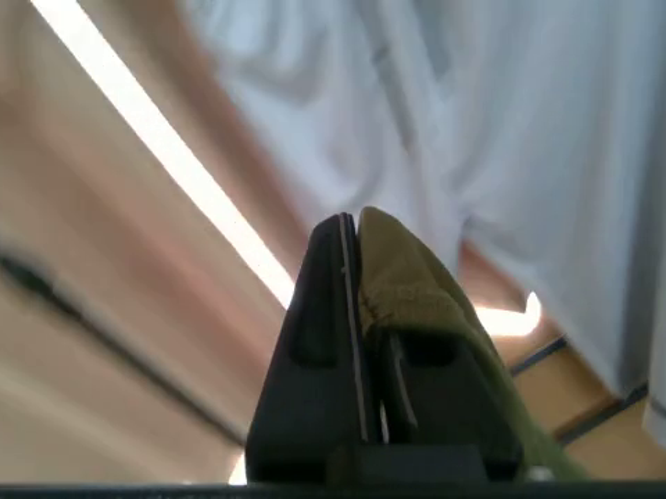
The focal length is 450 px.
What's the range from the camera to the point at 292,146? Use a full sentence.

The estimated depth of the point at 292,146 from the camera is 20.5 inches.

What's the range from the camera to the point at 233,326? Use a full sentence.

The estimated depth of the point at 233,326 from the camera is 32.7 inches.

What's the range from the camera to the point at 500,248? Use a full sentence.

The estimated depth of the point at 500,248 from the camera is 21.1 inches.

